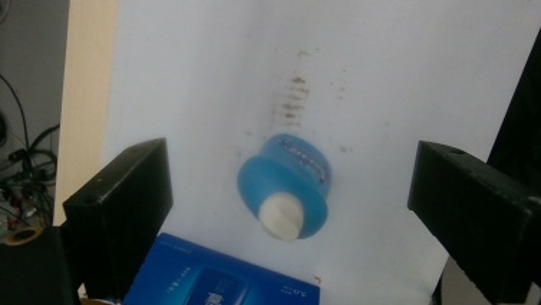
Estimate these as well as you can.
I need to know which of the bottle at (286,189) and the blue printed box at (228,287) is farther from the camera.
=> the blue printed box
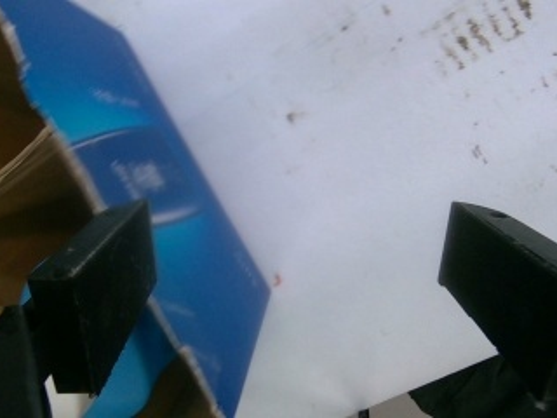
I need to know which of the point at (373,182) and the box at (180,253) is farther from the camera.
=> the point at (373,182)
